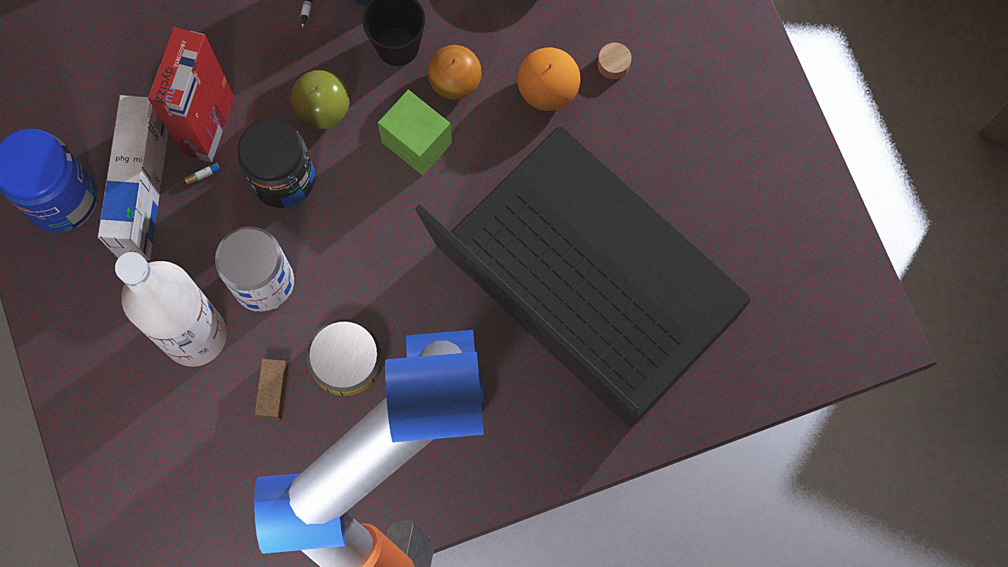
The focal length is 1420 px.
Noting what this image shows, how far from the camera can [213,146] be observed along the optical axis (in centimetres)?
171.2

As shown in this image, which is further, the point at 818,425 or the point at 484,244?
the point at 818,425

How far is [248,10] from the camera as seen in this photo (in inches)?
69.92

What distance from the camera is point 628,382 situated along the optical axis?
1.646 meters

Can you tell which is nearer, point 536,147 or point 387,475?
point 387,475

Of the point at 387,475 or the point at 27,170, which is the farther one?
the point at 27,170

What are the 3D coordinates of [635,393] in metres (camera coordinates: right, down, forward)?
(0.152, 0.128, 1.644)

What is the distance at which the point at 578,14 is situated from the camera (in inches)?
69.97

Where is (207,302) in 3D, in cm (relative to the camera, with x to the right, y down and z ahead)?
(-32.6, 2.1, 156.5)

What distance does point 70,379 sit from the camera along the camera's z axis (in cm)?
165.6

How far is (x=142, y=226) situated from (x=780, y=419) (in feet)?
2.533

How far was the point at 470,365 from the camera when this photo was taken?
1.049m

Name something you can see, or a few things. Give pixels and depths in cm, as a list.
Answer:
- box (191, 94): 157.9 cm

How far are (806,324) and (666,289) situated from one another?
171 mm

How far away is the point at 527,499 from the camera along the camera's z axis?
63.94 inches

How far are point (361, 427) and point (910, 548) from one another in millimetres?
1558

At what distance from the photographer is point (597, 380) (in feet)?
4.817

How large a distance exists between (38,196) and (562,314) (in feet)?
1.990
